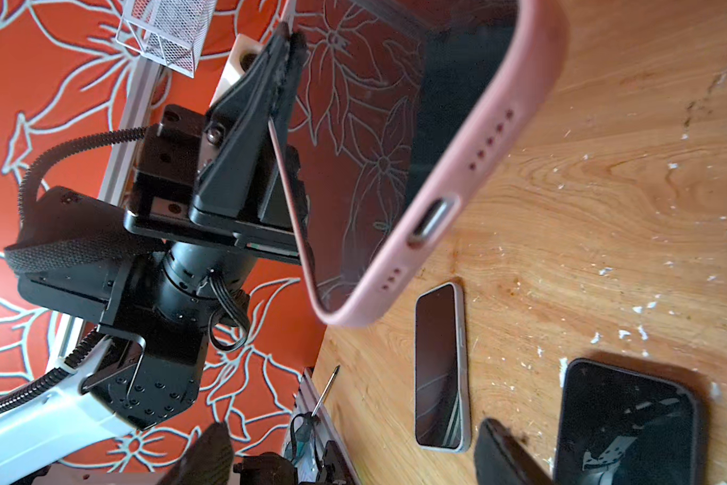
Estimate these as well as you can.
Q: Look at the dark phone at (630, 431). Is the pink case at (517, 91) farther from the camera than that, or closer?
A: closer
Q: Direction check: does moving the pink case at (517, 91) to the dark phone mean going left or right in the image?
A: right
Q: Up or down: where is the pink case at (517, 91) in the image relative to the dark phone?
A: up
